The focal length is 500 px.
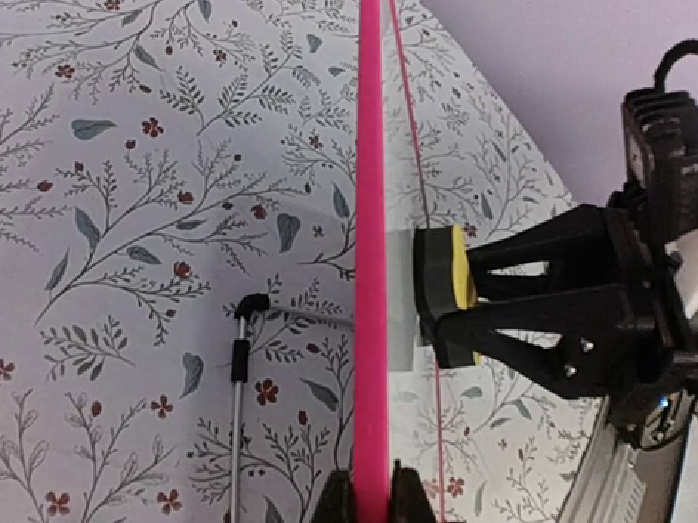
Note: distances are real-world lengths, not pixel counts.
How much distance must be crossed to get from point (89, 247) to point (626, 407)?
0.30 meters

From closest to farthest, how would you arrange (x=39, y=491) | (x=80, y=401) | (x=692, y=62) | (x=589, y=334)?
1. (x=589, y=334)
2. (x=39, y=491)
3. (x=80, y=401)
4. (x=692, y=62)

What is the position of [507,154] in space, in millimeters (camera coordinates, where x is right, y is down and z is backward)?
(200, -134, -604)

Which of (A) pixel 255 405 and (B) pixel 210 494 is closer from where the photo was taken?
(B) pixel 210 494

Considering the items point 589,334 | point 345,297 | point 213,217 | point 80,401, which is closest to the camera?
point 589,334

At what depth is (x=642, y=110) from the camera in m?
0.14

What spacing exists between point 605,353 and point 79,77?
36.9 centimetres

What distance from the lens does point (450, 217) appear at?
1.583 feet

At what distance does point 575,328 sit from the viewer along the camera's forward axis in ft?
0.61

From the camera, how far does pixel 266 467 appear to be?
28.8 cm

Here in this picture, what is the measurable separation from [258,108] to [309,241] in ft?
0.40

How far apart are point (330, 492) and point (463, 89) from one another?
0.61 metres

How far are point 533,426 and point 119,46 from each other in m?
0.48

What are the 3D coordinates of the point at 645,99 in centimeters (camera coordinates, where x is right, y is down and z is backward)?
(9.9, -5.3, -14.3)

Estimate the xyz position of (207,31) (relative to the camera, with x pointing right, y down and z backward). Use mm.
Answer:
(-127, -201, -402)

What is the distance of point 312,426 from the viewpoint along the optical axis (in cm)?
31.6

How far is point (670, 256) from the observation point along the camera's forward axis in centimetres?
18.3

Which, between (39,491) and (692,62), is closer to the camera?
(39,491)

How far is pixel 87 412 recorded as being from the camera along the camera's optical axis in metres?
0.24

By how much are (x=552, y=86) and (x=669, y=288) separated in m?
0.56

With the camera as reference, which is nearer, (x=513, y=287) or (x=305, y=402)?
(x=513, y=287)

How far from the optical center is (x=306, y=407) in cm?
32.0

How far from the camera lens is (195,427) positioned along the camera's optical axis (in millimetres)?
274
